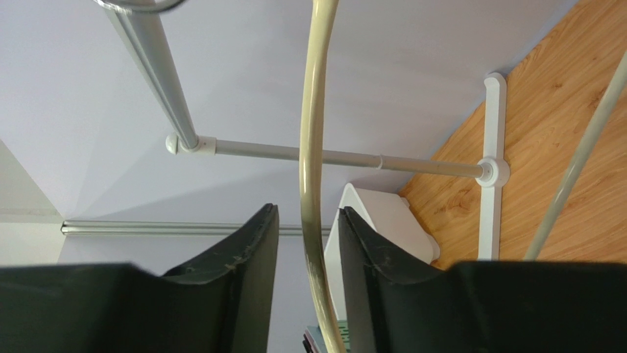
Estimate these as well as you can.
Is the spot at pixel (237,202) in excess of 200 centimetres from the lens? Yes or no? no
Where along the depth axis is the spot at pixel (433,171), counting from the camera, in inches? 21.6 inches
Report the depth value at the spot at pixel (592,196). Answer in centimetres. 44.5 centimetres
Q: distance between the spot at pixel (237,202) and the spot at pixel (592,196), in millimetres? 766 millimetres
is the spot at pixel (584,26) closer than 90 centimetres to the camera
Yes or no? yes
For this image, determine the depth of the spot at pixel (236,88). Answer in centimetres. 56.8 centimetres
